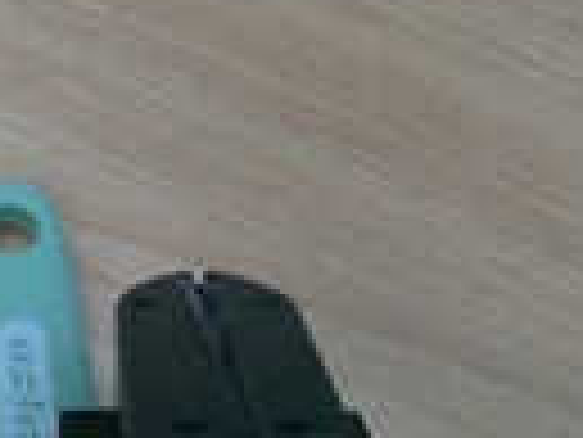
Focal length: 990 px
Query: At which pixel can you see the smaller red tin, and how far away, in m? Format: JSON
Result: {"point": null, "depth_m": null}
Query: Can you see the green handle? Format: JSON
Result: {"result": true}
Query: What's the range from the camera to the spot at pixel <381, 196>? Answer in m. Format: JSON
Result: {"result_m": 0.149}
